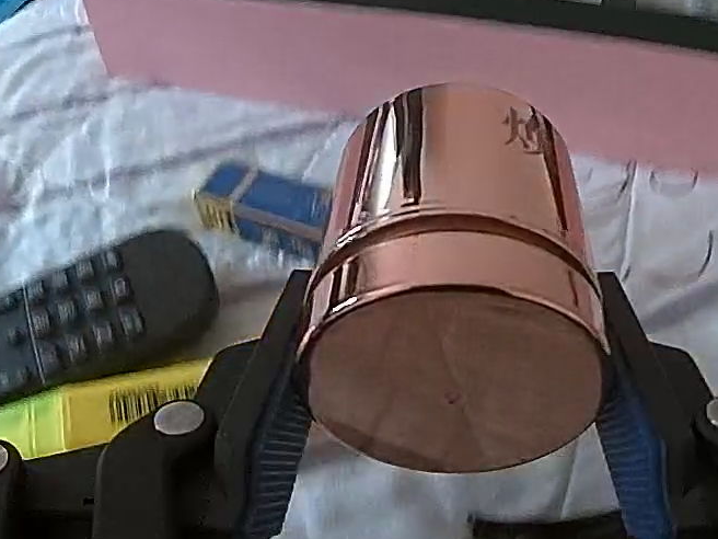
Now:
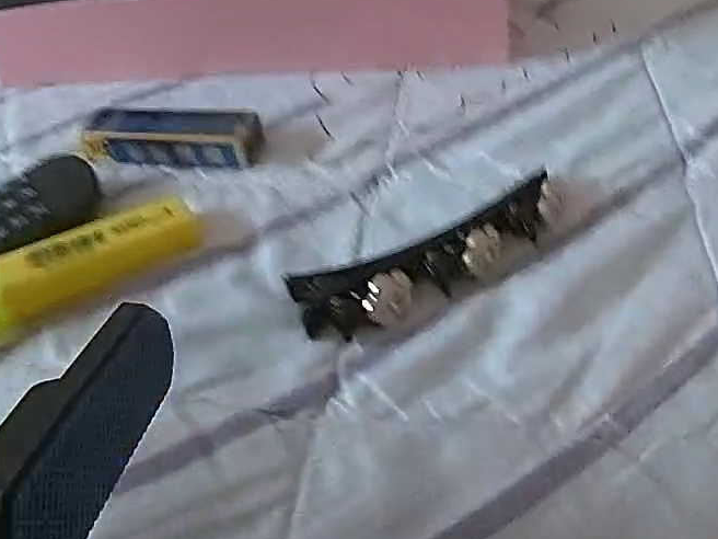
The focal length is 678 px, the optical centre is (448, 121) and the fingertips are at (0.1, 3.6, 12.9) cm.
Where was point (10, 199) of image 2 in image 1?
[93, 290]
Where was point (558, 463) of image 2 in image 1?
out of view
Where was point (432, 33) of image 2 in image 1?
[677, 127]
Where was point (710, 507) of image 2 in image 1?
out of view
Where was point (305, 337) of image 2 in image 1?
out of view
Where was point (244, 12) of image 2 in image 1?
[436, 55]
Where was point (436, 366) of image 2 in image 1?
out of view
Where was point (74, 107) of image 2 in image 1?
[193, 135]
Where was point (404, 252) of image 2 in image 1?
[635, 510]
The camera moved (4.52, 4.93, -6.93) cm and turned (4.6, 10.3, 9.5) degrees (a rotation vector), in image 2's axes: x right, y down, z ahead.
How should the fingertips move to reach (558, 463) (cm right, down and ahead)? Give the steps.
Match in image 1: out of view, so can't triangulate
Estimated depth: about 13.9 cm
Right of the camera: about 2.5 cm
Down from the camera: about 7.8 cm
Offset = (right, down, depth) - fingertips = (2.5, 7.8, 13.9) - (0.1, 3.6, 12.9) = (2.4, 4.2, 1.0) cm
Between the fingers? no
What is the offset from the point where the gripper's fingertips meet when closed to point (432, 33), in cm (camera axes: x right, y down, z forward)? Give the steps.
Match in image 1: (677, 127)
Lens distortion: small
Corrected for the turn = (677, 127) rotated by (-4.6, -10.3, -9.5) degrees = (551, 153)
Shift in y = 153 - 33 = 120 px
Pixels from centre = 153 - 121 = 32 px
Depth = (focal length * move down - pixels from centre * move ahead) / shift = (678 * 4.93 - 32 * (-6.93)) / 120 = (3342.54 - (-221.76)) / 120 = 3564.3 / 120 = 29.7 cm
Right of the camera = (x - centre x) * depth / focal length = (432 - 448) * 29.7 / 678 = -0.7 cm
Down from the camera = (y - centre y) * depth / focal length = (33 - 121) * 29.7 / 678 = -3.9 cm
Offset = (right, down, depth) - fingertips = (-0.7, -3.9, 29.7) - (0.1, 3.6, 12.9) = (-0.8, -7.5, 16.8) cm
Between the fingers? no
